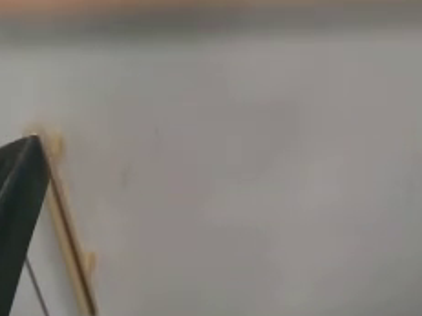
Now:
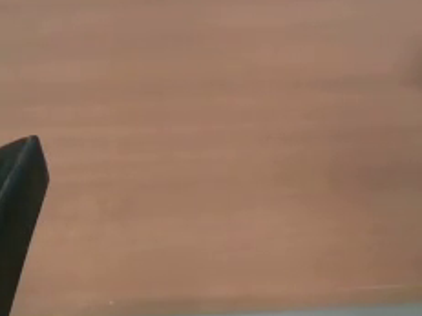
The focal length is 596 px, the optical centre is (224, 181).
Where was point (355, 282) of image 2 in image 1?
out of view
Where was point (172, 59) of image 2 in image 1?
out of view
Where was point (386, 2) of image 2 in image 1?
out of view
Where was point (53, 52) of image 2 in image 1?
out of view
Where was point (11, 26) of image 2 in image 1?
out of view
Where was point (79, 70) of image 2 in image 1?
out of view
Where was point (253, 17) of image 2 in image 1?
out of view
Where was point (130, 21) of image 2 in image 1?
out of view
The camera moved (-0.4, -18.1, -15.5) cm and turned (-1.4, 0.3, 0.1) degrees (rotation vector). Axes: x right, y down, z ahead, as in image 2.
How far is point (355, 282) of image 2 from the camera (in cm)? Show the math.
Match in image 1: out of view, so can't triangulate
Depth by eye ≈ 40.7 cm
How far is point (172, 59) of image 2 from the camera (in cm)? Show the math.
Match in image 1: out of view, so can't triangulate
Depth by eye ≈ 64.2 cm
